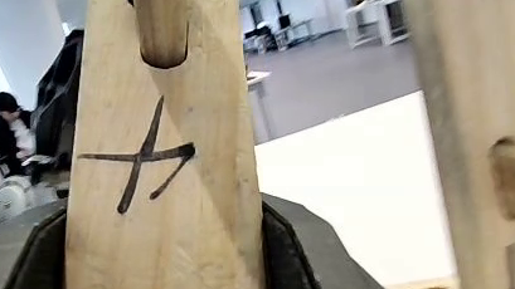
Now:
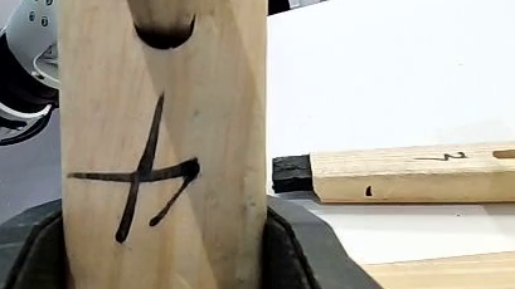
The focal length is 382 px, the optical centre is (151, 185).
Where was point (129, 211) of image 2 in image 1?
moved
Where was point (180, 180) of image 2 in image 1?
moved
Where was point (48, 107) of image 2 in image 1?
hidden
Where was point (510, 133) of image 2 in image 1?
[408, 270]
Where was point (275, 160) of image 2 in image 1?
out of view
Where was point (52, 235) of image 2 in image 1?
on the gripper
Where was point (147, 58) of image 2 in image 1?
moved
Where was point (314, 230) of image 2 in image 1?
on the gripper
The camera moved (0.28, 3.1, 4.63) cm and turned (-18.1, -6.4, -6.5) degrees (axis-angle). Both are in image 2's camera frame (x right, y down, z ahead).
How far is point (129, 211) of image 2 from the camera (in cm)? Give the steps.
Match in image 1: it moved, so can't triangulate
Depth by eye ≈ 7.8 cm
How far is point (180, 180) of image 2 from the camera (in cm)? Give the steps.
Match in image 1: it moved, so can't triangulate
Depth by eye ≈ 7.6 cm
